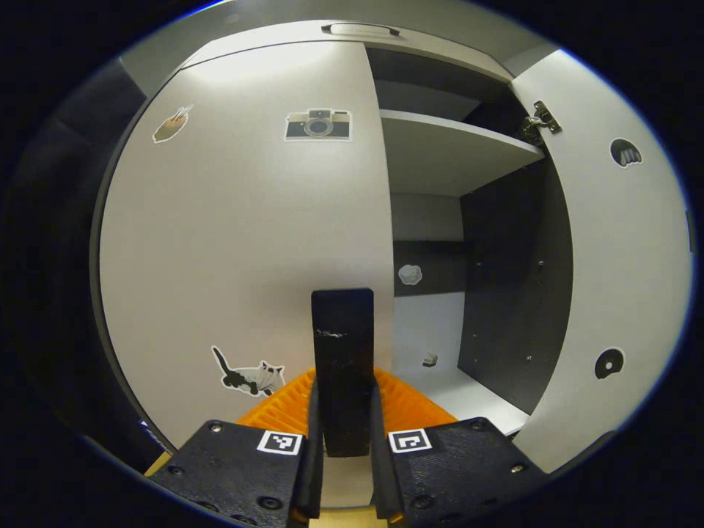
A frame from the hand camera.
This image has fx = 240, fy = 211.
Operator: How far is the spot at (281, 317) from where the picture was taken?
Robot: 139 millimeters
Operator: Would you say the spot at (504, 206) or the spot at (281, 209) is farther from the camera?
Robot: the spot at (504, 206)
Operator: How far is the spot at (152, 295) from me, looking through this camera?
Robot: 127 millimeters
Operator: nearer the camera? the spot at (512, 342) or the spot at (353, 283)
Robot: the spot at (353, 283)
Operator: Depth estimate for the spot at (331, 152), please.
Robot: 144 millimeters
